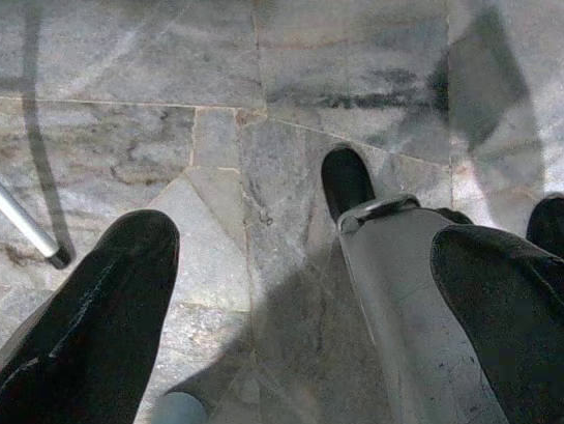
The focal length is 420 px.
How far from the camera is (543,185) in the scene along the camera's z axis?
0.608m

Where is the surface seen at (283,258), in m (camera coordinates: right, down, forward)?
(0.002, 0.071, 0.651)

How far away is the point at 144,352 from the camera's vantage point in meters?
0.082

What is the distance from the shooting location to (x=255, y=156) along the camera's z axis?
635 millimetres

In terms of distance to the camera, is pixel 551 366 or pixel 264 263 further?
pixel 264 263

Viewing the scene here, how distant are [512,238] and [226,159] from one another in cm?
57.7

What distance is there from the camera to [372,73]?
0.606 m

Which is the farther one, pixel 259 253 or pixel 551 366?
pixel 259 253

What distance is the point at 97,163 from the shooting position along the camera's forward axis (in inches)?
25.97

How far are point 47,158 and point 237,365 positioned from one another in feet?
1.461

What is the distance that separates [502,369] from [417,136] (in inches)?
22.49

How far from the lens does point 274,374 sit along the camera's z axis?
0.678m

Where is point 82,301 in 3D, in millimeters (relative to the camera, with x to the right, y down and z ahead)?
(-30, 14, 65)

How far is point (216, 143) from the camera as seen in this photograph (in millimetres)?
638

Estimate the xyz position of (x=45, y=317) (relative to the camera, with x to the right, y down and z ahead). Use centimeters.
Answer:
(-3.5, 1.6, 6.3)

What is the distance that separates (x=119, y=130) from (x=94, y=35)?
0.142 meters

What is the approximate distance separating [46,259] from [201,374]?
0.308 meters

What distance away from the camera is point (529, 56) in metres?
0.589

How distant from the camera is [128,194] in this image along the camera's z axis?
662 mm

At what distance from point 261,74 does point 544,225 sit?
1.531 ft
